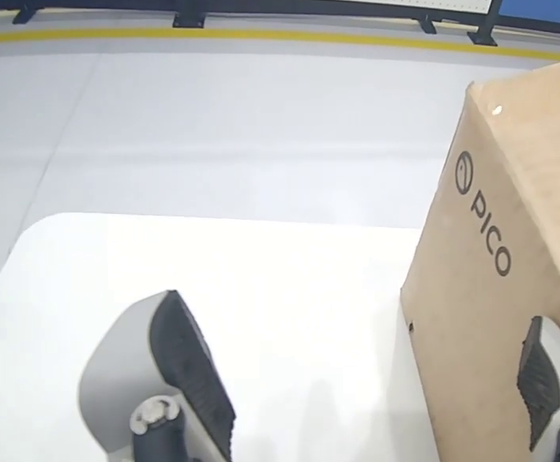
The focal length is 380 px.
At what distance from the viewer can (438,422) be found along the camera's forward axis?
20.1 cm

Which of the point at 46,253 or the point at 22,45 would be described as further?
the point at 22,45

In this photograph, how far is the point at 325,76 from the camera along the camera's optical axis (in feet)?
5.71

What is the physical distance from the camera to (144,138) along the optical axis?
1.46 meters

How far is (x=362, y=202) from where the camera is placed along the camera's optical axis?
1.21 m

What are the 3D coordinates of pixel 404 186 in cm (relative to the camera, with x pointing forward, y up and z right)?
(125.2, 15.4, 41.0)

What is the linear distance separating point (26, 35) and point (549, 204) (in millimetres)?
2322

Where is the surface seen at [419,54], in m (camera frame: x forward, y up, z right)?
(1.883, 0.859, 0.667)

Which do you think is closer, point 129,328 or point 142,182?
point 129,328

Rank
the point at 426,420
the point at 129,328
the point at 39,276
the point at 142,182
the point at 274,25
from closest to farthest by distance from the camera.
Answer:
the point at 129,328, the point at 426,420, the point at 39,276, the point at 142,182, the point at 274,25

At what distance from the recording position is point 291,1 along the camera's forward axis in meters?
2.00

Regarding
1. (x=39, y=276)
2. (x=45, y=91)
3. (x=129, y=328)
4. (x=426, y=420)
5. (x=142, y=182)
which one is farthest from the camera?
(x=45, y=91)

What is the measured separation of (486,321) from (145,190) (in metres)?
1.24

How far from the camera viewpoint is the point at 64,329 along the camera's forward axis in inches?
11.15

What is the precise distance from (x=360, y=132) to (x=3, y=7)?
1748 millimetres

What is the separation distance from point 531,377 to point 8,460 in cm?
28.4

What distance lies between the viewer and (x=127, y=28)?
6.572 feet

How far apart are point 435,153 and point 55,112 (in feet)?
4.46

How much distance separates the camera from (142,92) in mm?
1656

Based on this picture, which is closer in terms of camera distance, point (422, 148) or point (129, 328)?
point (129, 328)

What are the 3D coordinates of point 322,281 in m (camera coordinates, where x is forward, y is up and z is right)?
(0.295, -0.039, 0.033)

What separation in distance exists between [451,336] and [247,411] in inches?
5.39

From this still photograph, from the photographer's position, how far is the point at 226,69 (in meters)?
1.77
